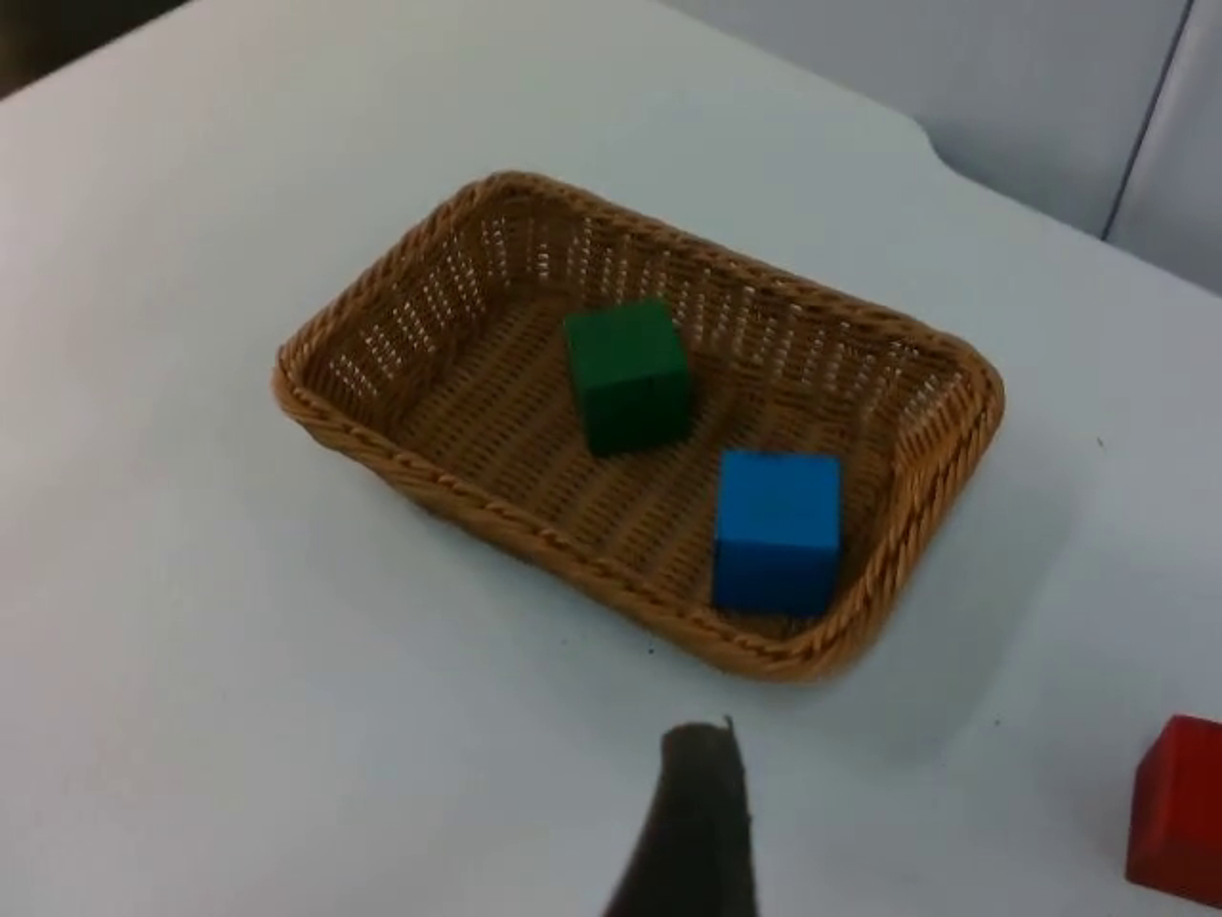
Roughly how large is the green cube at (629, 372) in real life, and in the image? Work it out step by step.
Actual size ~ 6.7 cm
Opposite edges: (617, 309), (645, 448)
Size in the image = sqrt((645 - 617)**2 + (448 - 309)**2) = 142 px
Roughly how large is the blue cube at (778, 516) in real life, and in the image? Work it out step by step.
Actual size ~ 6.9 cm
Opposite edges: (773, 614), (782, 454)
Size in the image = sqrt((782 - 773)**2 + (614 - 454)**2) = 160 px
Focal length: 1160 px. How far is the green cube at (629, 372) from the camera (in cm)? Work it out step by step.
Depth = focal length * actual size / size in the image = 1160 * 6.7 / 142 = 54.7 cm
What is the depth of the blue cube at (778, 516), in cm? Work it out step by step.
Depth = focal length * actual size / size in the image = 1160 * 6.9 / 160 = 50.0 cm
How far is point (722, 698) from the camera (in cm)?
49.3
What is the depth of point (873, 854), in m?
0.449
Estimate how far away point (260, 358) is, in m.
0.628
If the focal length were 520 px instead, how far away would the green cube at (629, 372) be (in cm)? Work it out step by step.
Depth = focal length * actual size / size in the image = 520 * 6.7 / 142 = 24.5 cm
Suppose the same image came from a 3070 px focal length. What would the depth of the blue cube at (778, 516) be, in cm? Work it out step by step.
Depth = focal length * actual size / size in the image = 3070 * 6.9 / 160 = 132.4 cm
